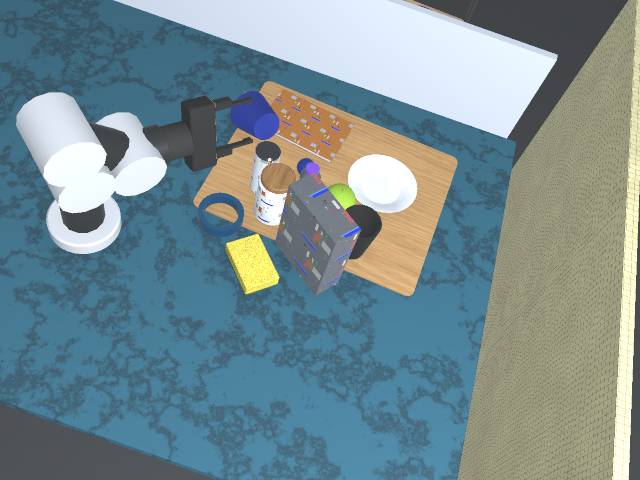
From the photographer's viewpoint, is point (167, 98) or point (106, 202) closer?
point (106, 202)

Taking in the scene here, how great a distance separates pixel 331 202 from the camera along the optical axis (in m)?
1.295

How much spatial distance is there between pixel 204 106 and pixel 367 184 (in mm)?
441

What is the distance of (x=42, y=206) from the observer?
1425 mm

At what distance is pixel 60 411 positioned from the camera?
1222 mm

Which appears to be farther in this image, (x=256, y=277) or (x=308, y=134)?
(x=308, y=134)

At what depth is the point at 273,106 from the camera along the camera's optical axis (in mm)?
1664

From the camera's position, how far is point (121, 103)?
1.600m

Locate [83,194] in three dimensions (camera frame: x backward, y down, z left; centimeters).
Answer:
(-123.6, -8.1, 42.3)

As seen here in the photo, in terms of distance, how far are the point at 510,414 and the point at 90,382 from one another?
0.760m

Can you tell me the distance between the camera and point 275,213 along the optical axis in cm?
145.3

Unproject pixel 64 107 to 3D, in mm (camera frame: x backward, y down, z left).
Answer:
(-1156, -221, 427)

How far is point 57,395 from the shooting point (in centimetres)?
123.5

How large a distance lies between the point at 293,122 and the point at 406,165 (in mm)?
289

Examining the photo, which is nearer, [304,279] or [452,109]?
[304,279]

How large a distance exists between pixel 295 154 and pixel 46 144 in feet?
2.059

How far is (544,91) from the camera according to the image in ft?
10.756

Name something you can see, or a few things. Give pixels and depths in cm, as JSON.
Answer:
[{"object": "jar", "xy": [272, 192], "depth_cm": 139.5}]
